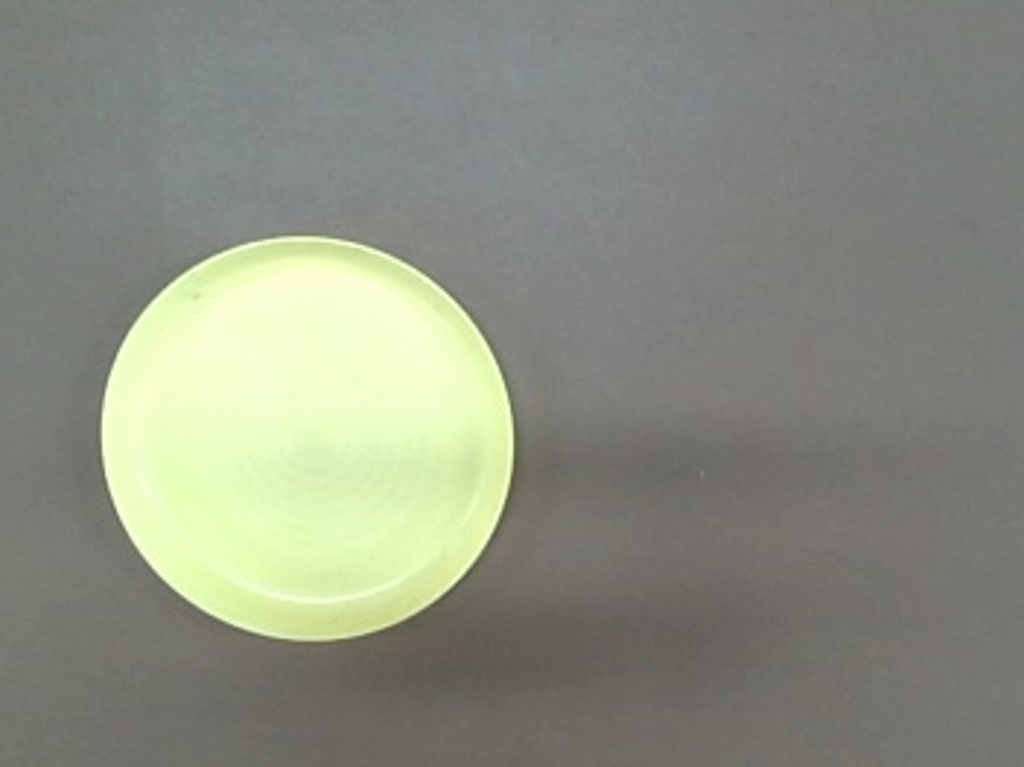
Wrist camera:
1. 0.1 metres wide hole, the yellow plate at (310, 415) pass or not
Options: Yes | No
No
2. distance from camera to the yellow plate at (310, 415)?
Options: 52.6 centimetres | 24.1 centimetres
52.6 centimetres
